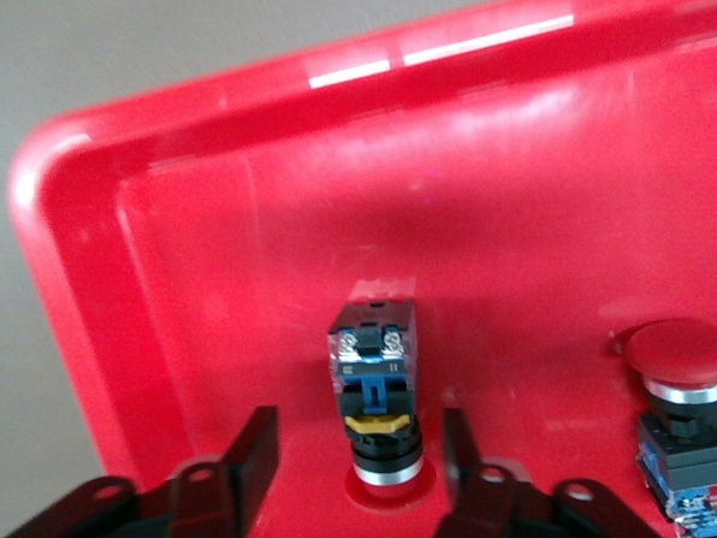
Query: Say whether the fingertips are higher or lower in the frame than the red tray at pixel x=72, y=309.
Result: lower
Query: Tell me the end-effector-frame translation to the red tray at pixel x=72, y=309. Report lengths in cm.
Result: left: 11.3, up: 3.9 and forward: 1.9
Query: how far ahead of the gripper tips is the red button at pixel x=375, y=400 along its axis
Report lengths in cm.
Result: 1.0
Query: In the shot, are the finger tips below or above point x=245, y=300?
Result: below
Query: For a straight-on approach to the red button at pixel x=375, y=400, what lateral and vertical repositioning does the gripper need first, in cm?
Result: right: 0.6 and up: 0.7
